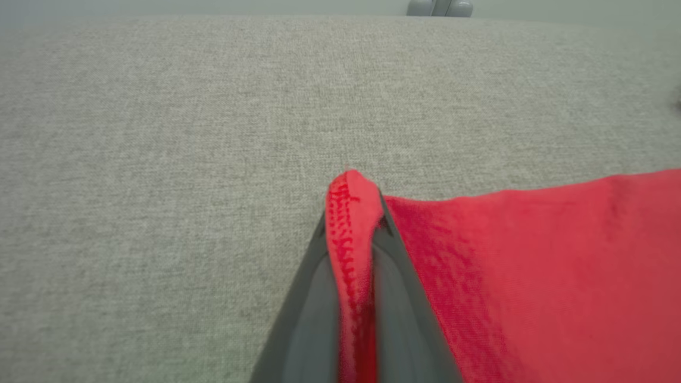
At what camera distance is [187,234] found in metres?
0.105

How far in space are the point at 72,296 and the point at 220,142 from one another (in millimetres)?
73

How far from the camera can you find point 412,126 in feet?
0.444

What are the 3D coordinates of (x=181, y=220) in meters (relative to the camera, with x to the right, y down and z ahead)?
(-0.058, 0.011, 0.107)

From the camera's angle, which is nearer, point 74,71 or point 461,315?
point 461,315

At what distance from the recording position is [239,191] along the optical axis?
114mm

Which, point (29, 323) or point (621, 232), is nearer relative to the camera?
point (29, 323)

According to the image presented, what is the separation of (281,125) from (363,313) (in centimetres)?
9.1

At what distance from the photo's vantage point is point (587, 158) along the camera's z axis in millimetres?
132

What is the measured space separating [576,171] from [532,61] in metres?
0.086

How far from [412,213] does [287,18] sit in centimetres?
15.2

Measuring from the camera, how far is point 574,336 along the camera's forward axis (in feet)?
0.307

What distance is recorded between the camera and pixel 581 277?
4.06 inches

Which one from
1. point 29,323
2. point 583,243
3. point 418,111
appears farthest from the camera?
point 418,111

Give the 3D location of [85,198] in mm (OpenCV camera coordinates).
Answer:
(-98, 3, 111)

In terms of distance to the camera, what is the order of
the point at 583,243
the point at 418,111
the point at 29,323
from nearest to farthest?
the point at 29,323
the point at 583,243
the point at 418,111

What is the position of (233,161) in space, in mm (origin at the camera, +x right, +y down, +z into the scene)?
(-44, -13, 121)

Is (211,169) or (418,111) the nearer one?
(211,169)

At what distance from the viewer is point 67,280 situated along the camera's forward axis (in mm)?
96

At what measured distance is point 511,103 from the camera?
148 mm

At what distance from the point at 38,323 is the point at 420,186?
13.8 cm

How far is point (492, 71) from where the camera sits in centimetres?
16.3

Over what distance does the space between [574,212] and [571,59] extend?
0.124 meters
